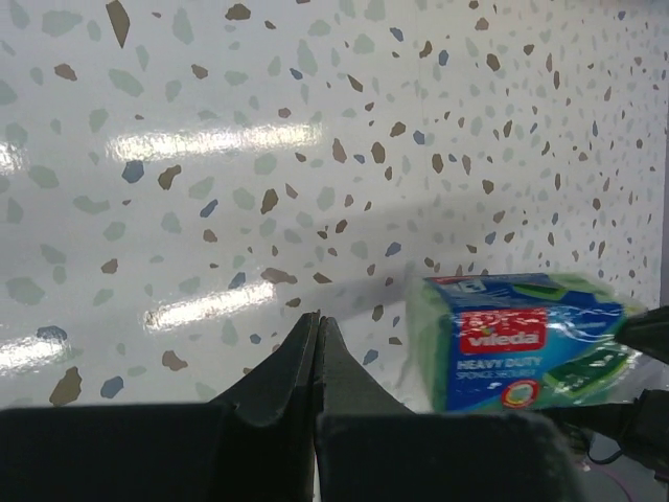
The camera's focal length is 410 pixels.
The point at (592, 135) has a depth from the camera of 52.6cm.
Of the point at (182, 91) and the point at (483, 271), the shallower in depth is the point at (182, 91).
Measured in 3D, the distance from the point at (592, 135) to the point at (211, 246) is 50.3cm.
The point at (325, 62) appears at a camera distance of 32.3cm.
The camera is separated from the point at (473, 224) by 43.0cm.
The photo places the point at (211, 246) at a depth of 29.4cm.
The point at (476, 341) sits 23.2cm from the camera.
